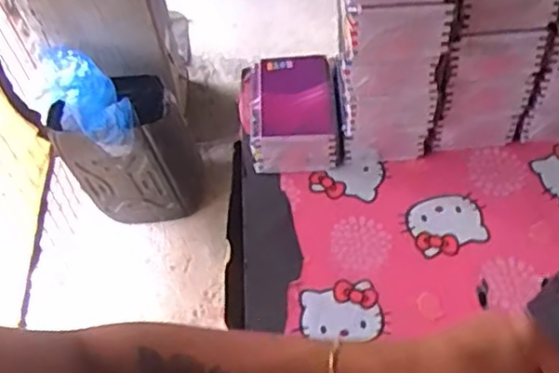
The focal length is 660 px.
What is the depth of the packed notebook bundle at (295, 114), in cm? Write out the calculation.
Edge pixels: (290, 57), (290, 173)
Physical size ~ 13.5 cm
Size in the image = 173 - 57 = 116 px
Distance from the camera = focal length * physical size / size in the image = 660 * 13.5 / 116 = 76.8 cm
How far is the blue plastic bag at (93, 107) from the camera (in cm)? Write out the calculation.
Edge pixels: (41, 52), (129, 152)
Physical size ~ 30.9 cm
Size in the image = sqrt((129 - 41)**2 + (152 - 52)**2) = 133 px
Distance from the camera = focal length * physical size / size in the image = 660 * 30.9 / 133 = 153.3 cm
